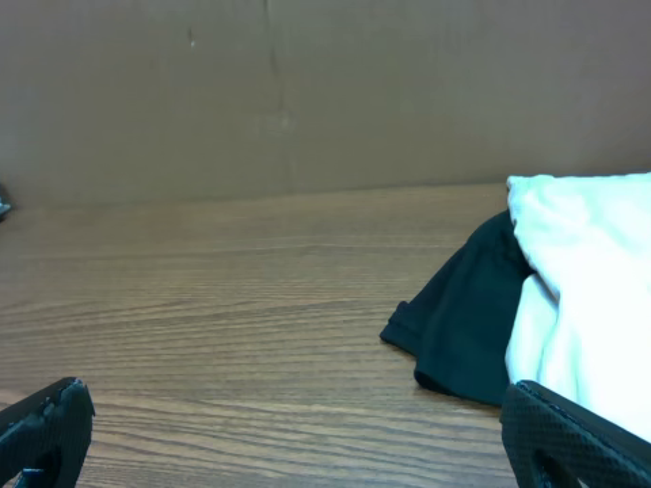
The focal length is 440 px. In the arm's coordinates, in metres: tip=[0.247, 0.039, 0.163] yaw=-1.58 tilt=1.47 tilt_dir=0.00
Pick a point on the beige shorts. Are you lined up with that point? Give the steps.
Beige shorts: pixel (625, 300)
Spot straight below the gripper: below the image
Offset right in the image ~ 0.200 m
Offset up in the image ~ 0.163 m
Image right, in the arm's axes = (cos(yaw), sin(yaw)) = (cos(-1.58), sin(-1.58)) = (-0.009, -1.000)
Image up, in the arm's axes = (-sin(yaw), cos(yaw)) = (1.000, -0.009)
Move = offset right * image right + offset up * image up = 0.200 * (-0.009, -1.000) + 0.163 * (1.000, -0.009) = (0.161, -0.201) m
Goal = tip + move = (0.247, 0.039) + (0.161, -0.201) = (0.408, -0.162) m
Length of the move = sqrt(0.161**2 + (-0.201)**2) = 0.258 m
Lined up (within 0.02 m)? 0.258 >= 0.02, so no
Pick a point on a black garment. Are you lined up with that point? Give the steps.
Black garment: pixel (469, 317)
Spot straight below the gripper: below the image
Offset right in the image ~ 0.115 m
Offset up in the image ~ 0.201 m
Image right, in the arm's axes = (cos(yaw), sin(yaw)) = (cos(-1.58), sin(-1.58)) = (-0.009, -1.000)
Image up, in the arm's axes = (-sin(yaw), cos(yaw)) = (1.000, -0.009)
Move = offset right * image right + offset up * image up = 0.115 * (-0.009, -1.000) + 0.201 * (1.000, -0.009) = (0.200, -0.117) m
Goal = tip + move = (0.247, 0.039) + (0.200, -0.117) = (0.447, -0.078) m
Length of the move = sqrt(0.200**2 + (-0.117)**2) = 0.232 m
Lined up (within 0.02 m)? 0.232 >= 0.02, so no
